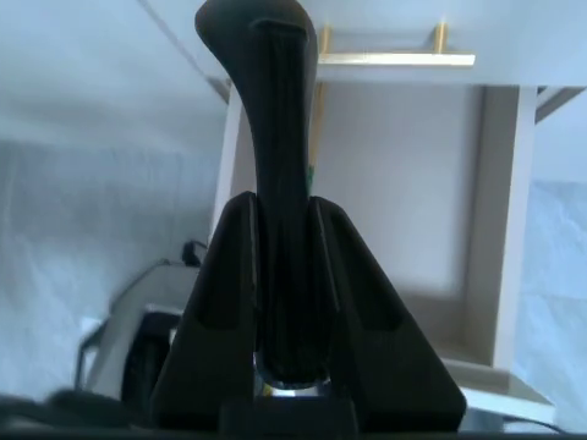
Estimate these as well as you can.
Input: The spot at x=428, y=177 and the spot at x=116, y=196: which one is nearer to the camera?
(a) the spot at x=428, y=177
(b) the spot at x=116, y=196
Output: (a)
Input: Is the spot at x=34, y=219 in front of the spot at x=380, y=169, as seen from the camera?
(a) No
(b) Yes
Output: (a)
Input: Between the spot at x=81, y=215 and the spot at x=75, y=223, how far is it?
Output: 2.9 cm
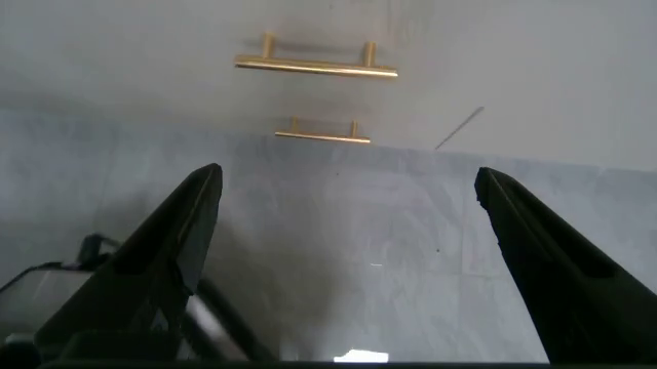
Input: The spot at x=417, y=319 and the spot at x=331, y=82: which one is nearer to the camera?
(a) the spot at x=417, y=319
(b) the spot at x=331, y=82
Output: (b)
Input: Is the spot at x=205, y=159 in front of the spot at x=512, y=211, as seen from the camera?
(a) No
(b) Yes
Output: (a)
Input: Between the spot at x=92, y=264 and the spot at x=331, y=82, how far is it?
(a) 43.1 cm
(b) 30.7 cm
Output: (a)
